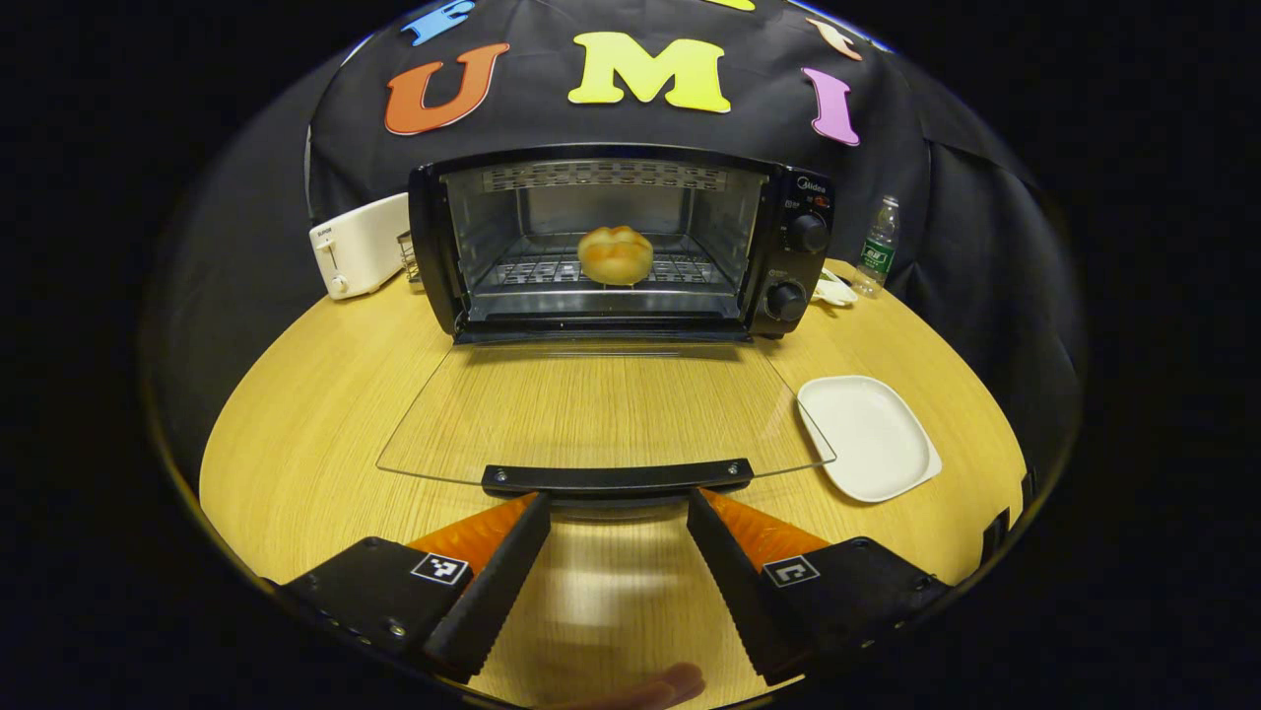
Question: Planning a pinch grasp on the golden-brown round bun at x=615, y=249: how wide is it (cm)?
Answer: about 6.4 centimeters

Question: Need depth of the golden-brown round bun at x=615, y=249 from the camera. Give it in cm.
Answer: about 24.6 centimeters

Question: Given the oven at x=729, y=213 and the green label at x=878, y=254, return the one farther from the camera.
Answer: the green label

